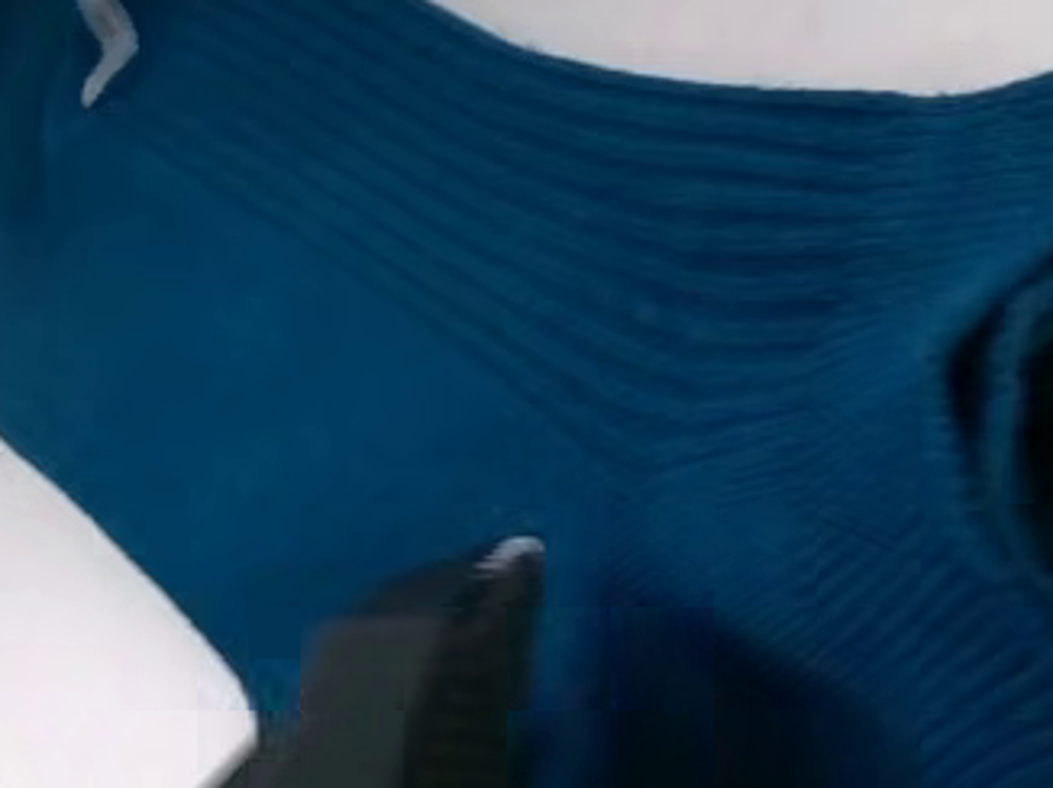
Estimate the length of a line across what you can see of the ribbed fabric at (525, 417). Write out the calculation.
Real span ≈ 10.1 cm
Endpoints: (214, 641), (974, 95)
Apparent span = √((974 - 214)² + (641 - 95)²) = 936 px
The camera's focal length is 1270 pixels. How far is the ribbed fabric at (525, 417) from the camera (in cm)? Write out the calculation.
Distance from the camera = focal length · real span / apparent span = 1270 · 10.1 / 936 = 13.7 cm
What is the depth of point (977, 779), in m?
0.089
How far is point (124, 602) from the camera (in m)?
0.156
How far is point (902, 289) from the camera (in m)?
0.110
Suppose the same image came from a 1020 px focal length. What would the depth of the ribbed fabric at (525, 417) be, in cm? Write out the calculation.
Distance from the camera = focal length · real span / apparent span = 1020 · 10.1 / 936 = 11.0 cm
